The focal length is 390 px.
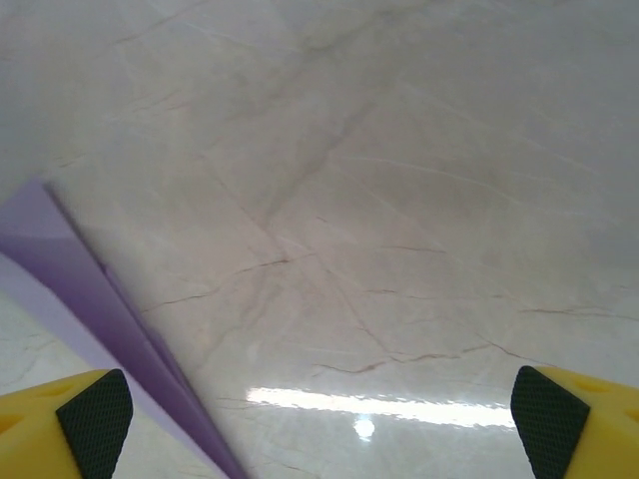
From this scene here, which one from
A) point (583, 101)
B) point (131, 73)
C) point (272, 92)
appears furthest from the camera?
point (131, 73)

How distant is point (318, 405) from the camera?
163 mm

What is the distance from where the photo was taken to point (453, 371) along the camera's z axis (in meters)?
0.143

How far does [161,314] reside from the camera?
0.185 meters

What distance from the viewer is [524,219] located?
129 mm

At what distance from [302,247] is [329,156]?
0.038 metres

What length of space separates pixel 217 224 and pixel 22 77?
13.4cm

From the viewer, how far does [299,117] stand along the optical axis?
5.95 inches

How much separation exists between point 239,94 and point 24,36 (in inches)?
5.00

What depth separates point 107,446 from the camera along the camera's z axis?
85 mm

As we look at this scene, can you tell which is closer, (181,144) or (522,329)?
(522,329)

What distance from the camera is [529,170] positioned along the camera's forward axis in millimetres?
127

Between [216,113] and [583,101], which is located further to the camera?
[216,113]

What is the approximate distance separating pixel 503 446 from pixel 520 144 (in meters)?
0.106

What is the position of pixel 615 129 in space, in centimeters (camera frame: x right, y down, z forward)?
(9.1, -3.4, 11.8)

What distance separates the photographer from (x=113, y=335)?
197 millimetres

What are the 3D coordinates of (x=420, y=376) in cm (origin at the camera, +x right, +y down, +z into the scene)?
(4.0, 5.1, 14.7)
